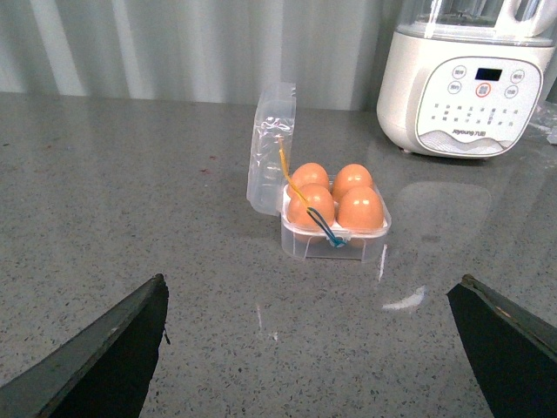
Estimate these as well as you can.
need to line up on the box near [275, 113], how much each way
In mm, please. Return JSON. Use signs: + is right and up. -> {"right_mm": -10, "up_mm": 3}
What advance is still needed to bring the fingertips level with the egg near [354, 174], in mm? Return JSON. -> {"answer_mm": 239}
Along the gripper's pointing direction, would the box near [275, 113] lie beyond a 300 mm advance? Return JSON. -> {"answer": false}
Do we move right or left to line up with the egg near [354, 174]? Return JSON. -> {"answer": "right"}
